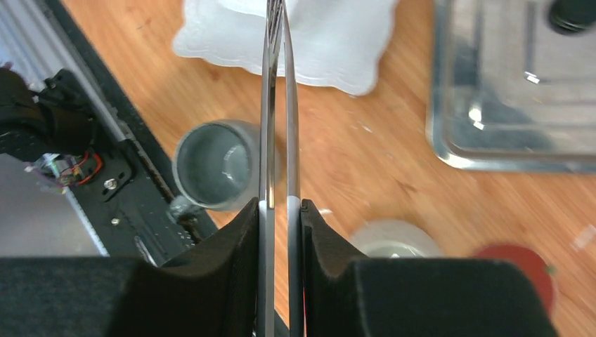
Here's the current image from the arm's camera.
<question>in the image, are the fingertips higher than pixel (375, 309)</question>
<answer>yes</answer>
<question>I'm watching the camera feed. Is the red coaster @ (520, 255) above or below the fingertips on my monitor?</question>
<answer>below</answer>
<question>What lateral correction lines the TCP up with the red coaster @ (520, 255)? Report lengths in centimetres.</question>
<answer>22.1 right</answer>
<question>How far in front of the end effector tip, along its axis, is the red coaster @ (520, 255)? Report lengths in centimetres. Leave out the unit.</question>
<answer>3.9</answer>
